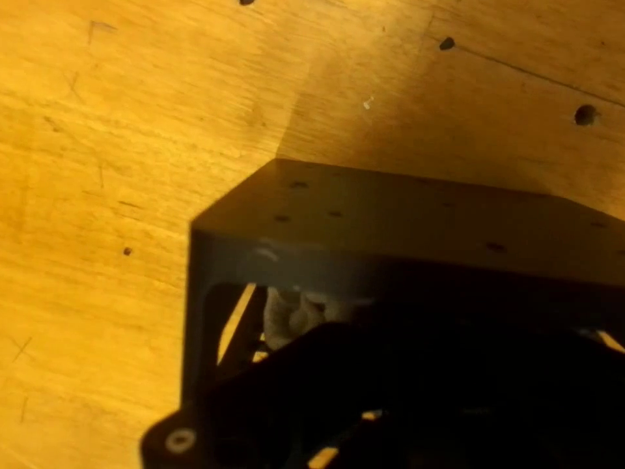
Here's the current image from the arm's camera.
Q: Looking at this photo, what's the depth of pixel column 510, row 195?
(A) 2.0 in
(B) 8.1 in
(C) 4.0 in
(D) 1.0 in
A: (B)
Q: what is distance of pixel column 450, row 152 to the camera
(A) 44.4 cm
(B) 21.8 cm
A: (B)
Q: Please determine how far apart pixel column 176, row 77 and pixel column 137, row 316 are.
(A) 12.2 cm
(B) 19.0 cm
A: (A)
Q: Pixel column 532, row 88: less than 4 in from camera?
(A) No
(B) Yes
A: (A)
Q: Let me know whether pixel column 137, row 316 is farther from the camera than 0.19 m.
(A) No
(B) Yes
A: (B)
